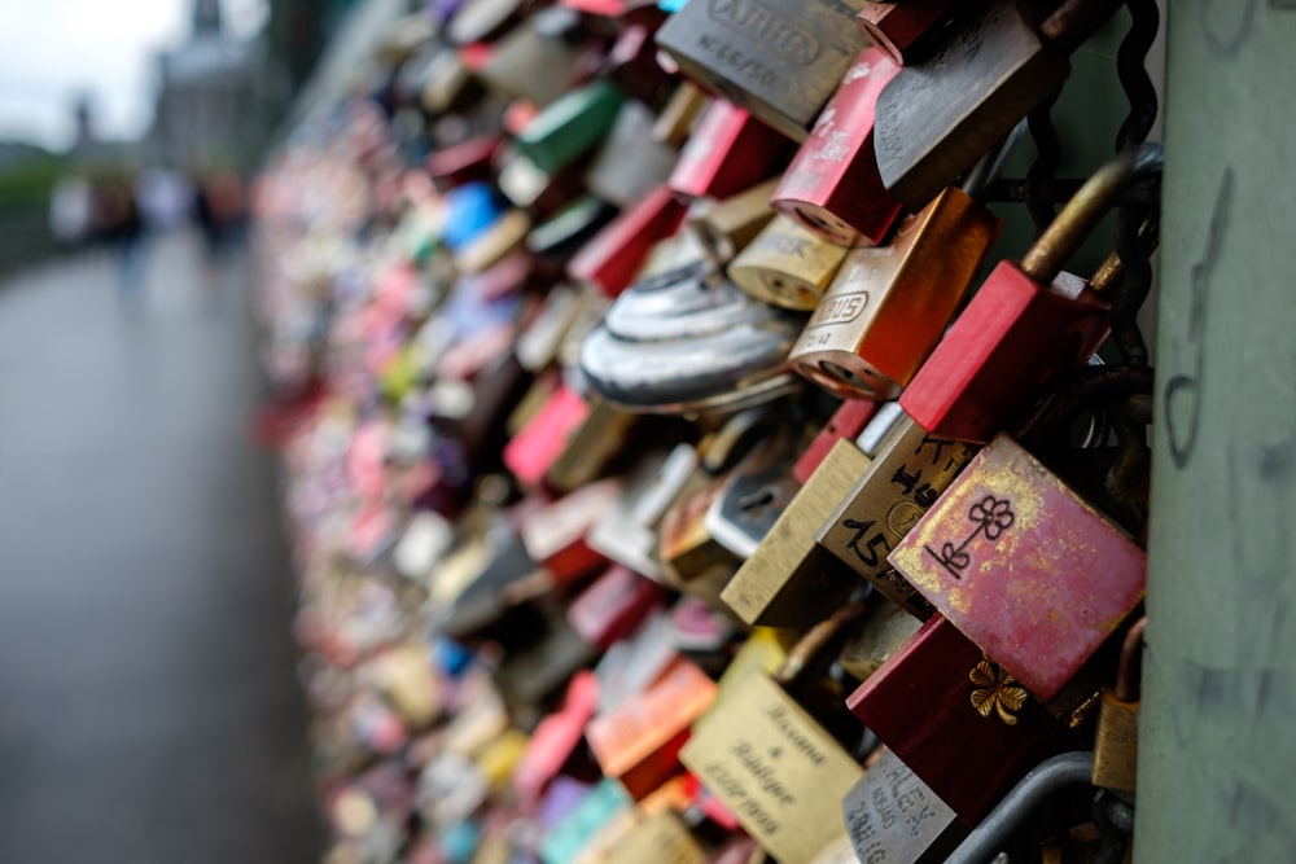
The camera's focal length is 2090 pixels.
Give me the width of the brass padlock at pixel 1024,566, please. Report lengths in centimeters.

3.7 centimeters.

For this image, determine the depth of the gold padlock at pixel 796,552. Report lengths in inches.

16.9 inches.

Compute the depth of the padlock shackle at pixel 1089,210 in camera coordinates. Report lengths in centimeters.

36.1 centimeters.

